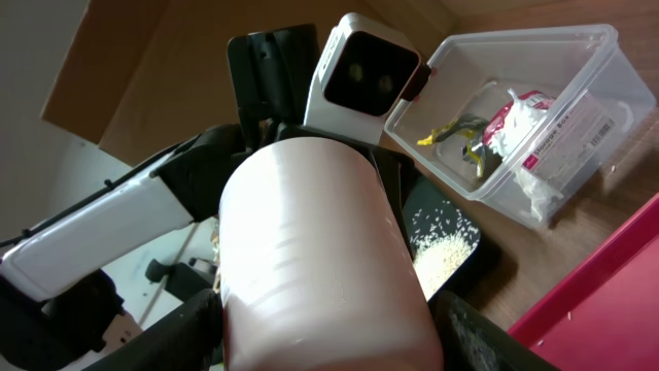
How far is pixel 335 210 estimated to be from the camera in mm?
97

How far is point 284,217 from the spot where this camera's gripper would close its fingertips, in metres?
0.03

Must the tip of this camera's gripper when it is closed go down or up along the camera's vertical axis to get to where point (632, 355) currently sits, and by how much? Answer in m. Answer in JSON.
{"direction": "down", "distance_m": 0.086}

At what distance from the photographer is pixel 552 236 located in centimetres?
32.8

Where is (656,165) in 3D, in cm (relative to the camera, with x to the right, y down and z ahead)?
(28.1, -1.6, 28.1)

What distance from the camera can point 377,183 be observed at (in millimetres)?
120

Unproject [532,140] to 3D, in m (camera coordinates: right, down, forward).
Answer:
(0.180, -0.038, 0.289)

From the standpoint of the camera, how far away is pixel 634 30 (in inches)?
14.19

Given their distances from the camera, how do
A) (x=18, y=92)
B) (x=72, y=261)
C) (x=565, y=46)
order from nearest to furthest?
(x=72, y=261), (x=565, y=46), (x=18, y=92)

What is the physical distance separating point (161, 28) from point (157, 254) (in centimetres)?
239.0

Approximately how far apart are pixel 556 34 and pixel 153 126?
2.837 ft

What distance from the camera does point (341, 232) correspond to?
9.2 cm

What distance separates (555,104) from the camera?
276 millimetres

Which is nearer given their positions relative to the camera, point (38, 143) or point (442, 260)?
point (442, 260)

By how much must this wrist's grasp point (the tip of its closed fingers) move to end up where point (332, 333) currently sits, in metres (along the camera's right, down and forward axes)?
(0.001, -0.003, -0.024)

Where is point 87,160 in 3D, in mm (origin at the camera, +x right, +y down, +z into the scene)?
(-1680, -172, 2326)

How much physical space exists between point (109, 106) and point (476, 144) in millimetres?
867

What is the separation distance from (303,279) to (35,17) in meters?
2.82

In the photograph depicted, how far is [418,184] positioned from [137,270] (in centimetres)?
290.9

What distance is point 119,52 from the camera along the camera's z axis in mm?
793

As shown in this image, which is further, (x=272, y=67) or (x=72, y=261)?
(x=72, y=261)

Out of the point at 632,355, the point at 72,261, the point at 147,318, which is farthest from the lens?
the point at 147,318

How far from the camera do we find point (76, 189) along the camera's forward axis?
237.2cm

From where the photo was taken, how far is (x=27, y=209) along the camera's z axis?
2.39 meters

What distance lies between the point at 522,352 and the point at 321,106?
15.3 cm

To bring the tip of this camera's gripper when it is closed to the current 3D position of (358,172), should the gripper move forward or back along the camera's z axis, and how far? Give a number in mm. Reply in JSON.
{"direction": "forward", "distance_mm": 21}
